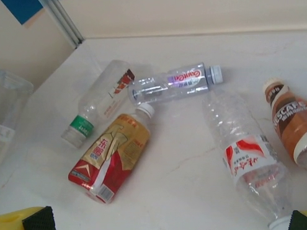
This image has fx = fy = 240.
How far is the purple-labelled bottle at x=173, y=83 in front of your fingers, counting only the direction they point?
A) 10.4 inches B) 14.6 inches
B) 14.6 inches
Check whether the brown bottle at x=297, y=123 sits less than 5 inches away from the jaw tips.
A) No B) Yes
A) No
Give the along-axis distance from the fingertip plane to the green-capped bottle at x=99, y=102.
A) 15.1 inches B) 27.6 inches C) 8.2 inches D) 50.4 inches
A) 15.1 inches
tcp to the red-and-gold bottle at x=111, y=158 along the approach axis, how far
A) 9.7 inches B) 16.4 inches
A) 9.7 inches
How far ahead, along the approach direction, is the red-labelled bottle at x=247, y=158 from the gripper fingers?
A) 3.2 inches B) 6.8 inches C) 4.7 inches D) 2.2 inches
B) 6.8 inches
